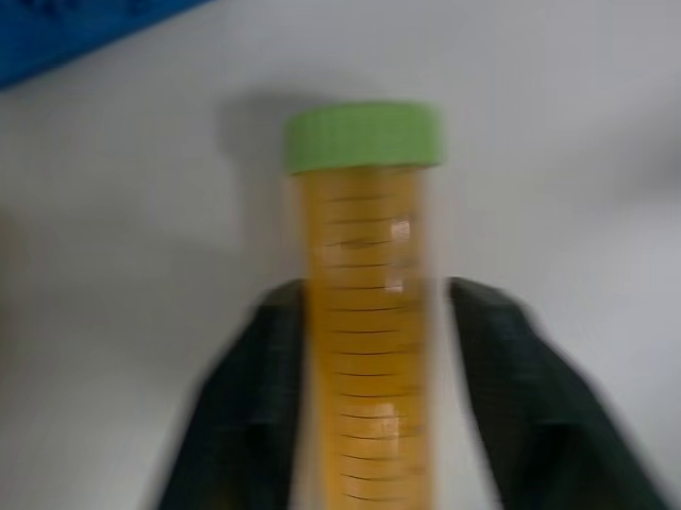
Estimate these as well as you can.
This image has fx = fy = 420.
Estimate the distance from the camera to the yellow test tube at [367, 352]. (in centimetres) The yellow test tube at [367, 352] appears at a camera distance of 9.4 cm.
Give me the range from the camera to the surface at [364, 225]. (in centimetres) From where the picture was taken, the surface at [364, 225] is about 8.7 cm away.
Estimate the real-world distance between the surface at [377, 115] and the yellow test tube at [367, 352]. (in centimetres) Taking depth into account, the surface at [377, 115] and the yellow test tube at [367, 352] are 5.1 cm apart.
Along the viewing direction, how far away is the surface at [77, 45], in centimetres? The picture puts the surface at [77, 45] at a depth of 9.7 cm.
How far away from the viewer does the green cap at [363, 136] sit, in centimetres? Relative to the camera, the green cap at [363, 136] sits at a depth of 8.4 cm.
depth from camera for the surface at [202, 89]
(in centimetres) The estimated depth of the surface at [202, 89] from the camera is 10.1 cm.
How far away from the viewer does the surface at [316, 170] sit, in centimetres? The camera is separated from the surface at [316, 170] by 8.8 cm.
